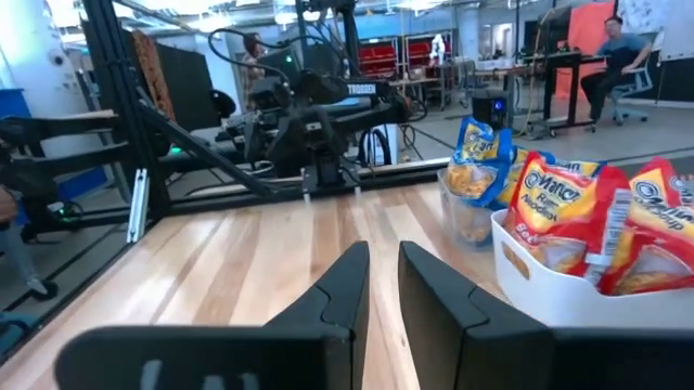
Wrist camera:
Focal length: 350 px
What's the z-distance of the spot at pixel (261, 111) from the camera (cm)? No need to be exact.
Its depth is about 60 centimeters.
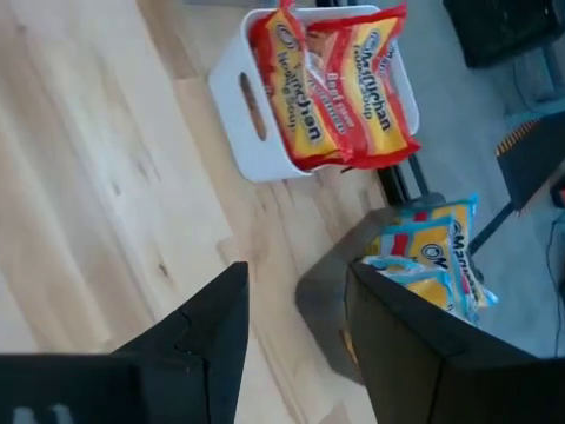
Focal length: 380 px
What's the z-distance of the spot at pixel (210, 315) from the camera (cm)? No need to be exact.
Its depth is about 7 centimeters.
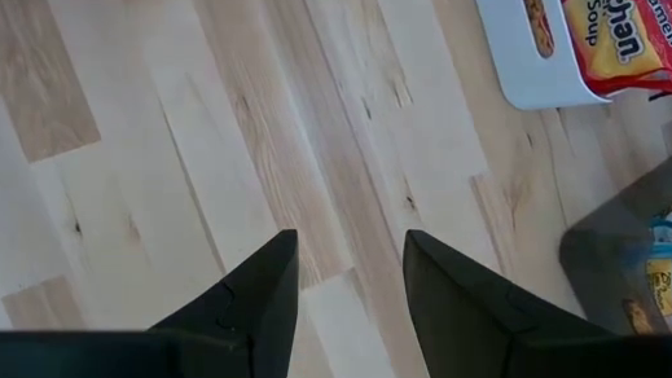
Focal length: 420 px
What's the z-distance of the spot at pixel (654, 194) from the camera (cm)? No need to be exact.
Its depth is about 36 centimeters.
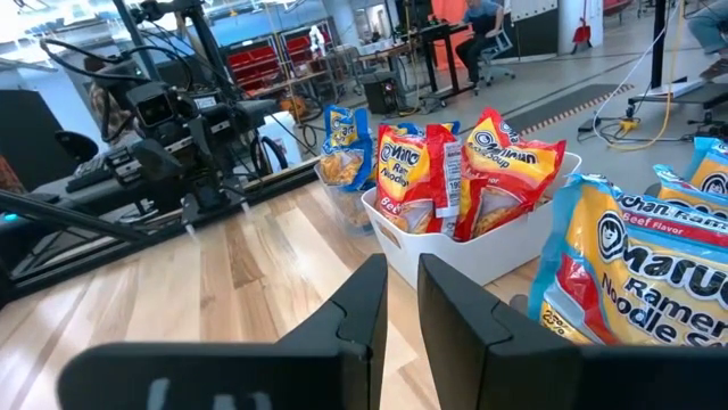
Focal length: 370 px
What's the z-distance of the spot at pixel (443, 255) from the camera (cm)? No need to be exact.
Its depth is about 32 centimeters.
